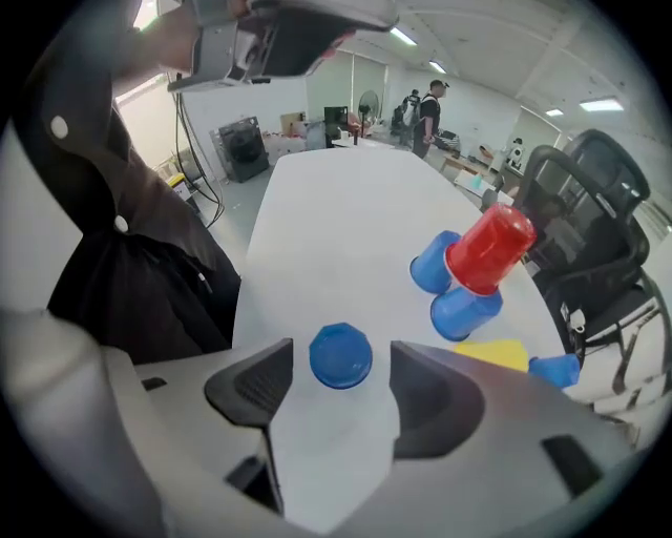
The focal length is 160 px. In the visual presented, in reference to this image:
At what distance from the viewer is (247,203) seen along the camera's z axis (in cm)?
179.4

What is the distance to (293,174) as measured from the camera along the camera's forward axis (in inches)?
17.72

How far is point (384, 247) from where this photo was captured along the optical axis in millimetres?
276

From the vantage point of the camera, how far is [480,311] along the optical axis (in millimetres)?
138

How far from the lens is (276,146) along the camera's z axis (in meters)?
2.221

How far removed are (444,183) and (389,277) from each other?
45.8 cm

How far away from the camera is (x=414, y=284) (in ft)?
0.765

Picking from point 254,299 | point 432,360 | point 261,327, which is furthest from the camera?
point 254,299

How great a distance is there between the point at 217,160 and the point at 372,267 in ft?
10.512

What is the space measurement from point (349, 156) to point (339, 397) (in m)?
0.701

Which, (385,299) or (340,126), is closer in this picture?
(385,299)

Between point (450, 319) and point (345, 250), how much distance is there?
0.628ft

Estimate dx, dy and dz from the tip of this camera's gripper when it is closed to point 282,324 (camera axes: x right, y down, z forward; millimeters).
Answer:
(-71, 27, 93)

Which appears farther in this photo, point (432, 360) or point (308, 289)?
point (308, 289)

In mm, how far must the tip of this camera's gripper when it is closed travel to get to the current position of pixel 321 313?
105

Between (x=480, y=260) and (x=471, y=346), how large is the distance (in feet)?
0.407

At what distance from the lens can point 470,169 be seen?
2.248 m

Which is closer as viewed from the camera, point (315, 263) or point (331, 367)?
point (331, 367)

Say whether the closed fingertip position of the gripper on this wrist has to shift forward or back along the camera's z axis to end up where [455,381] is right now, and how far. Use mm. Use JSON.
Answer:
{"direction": "back", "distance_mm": 56}

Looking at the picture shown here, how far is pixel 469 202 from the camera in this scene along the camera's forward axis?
388mm

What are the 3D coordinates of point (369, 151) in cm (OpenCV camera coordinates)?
(12.1, -48.0, 58.1)

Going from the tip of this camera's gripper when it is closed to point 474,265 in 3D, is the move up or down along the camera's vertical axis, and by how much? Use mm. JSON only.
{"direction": "up", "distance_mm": 53}

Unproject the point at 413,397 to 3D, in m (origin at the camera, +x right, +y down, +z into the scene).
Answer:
(0.045, 0.082, 0.075)

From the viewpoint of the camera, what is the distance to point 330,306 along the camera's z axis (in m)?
0.215

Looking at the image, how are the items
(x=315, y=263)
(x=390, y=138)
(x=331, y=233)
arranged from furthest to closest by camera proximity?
(x=390, y=138)
(x=331, y=233)
(x=315, y=263)

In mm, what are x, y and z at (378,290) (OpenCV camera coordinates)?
(56, 38, 228)

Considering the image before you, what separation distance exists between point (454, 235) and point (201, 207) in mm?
2930
